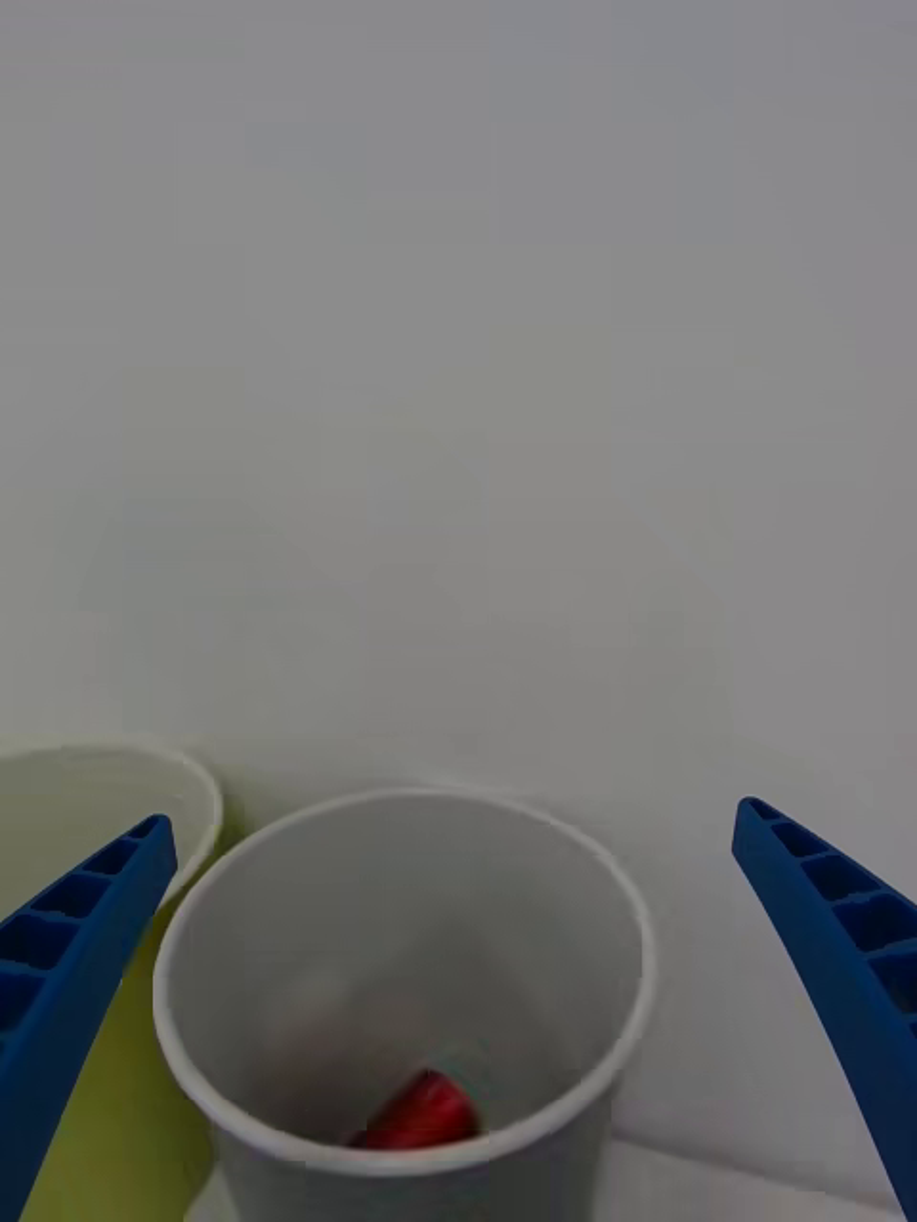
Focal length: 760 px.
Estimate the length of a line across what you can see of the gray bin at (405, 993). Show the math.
True span ~ 18.4 cm
Edges: (153, 1005), (652, 1005)
Span in pixels = 652 - 153 = 499 px
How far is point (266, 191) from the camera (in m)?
0.350
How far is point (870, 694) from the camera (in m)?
0.340
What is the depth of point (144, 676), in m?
0.456
